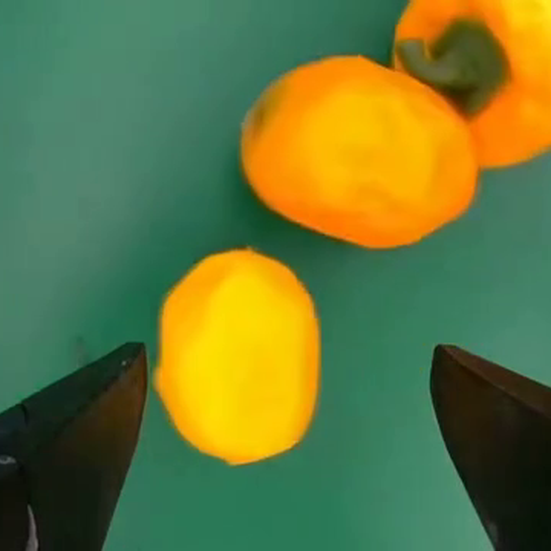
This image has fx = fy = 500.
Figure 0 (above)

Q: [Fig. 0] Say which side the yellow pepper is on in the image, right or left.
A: Right
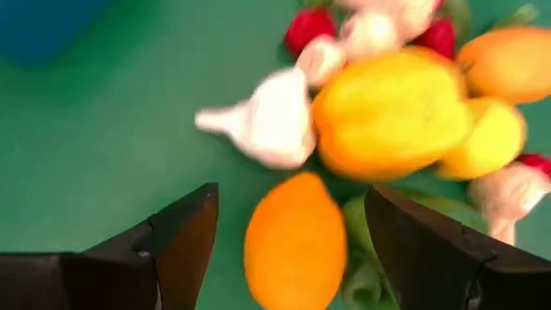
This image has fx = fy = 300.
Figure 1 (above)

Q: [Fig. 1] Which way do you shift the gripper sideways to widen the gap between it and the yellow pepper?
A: Left
